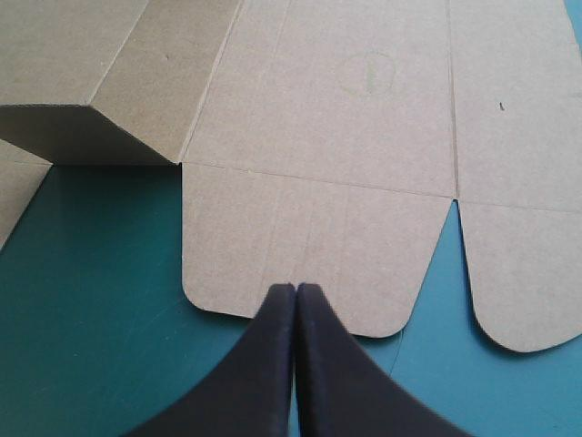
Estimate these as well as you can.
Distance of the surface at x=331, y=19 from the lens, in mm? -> 405 millimeters
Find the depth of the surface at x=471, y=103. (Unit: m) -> 0.337 meters
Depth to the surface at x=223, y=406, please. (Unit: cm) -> 6.6 centimeters
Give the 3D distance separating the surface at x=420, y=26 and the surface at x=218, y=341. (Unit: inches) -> 12.2 inches
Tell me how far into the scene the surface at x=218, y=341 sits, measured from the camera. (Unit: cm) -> 24.8 centimeters
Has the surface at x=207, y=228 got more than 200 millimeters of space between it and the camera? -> Yep
